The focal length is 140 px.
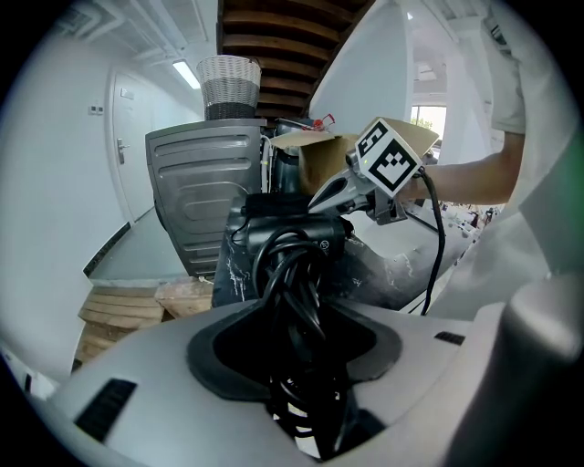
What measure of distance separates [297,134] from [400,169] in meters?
0.669

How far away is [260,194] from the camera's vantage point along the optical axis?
497mm

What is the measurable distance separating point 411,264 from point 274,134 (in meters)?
2.008

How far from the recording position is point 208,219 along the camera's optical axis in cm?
61.6

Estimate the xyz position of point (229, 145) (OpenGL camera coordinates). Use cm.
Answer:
(-26.4, 36.1, -48.2)

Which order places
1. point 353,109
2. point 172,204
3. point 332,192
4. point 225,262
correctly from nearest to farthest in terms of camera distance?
point 225,262 < point 332,192 < point 172,204 < point 353,109

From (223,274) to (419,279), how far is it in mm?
326

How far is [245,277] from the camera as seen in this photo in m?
0.179

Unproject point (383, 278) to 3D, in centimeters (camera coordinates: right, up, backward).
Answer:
(14.5, -7.4, -19.4)

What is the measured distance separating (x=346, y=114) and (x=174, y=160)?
166.8 cm

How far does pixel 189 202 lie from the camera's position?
0.544 m

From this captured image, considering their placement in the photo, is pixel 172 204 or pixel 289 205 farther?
pixel 172 204

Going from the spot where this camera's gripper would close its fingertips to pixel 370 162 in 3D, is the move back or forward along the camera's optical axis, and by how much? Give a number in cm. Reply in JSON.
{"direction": "forward", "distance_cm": 4.3}

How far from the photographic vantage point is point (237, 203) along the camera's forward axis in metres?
0.425

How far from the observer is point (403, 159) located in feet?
0.439

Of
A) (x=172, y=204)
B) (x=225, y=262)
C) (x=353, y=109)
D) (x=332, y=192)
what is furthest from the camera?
(x=353, y=109)

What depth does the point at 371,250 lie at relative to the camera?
260mm

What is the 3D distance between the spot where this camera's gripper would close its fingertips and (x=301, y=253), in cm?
3.7

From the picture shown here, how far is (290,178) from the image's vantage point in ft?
4.860

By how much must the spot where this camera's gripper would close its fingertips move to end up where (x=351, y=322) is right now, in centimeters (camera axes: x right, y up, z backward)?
(2.8, -0.2, 3.7)

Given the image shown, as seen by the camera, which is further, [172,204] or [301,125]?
[301,125]

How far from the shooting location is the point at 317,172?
0.720 metres

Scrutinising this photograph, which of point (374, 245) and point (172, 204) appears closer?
point (374, 245)

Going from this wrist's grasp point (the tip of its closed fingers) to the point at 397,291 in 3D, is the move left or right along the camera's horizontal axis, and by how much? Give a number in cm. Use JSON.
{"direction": "right", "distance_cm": 14.9}

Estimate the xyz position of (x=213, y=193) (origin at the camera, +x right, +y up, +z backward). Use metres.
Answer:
(-0.362, 0.179, -0.564)

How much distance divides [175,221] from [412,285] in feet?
2.893

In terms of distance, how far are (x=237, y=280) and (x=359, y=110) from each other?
1703 millimetres
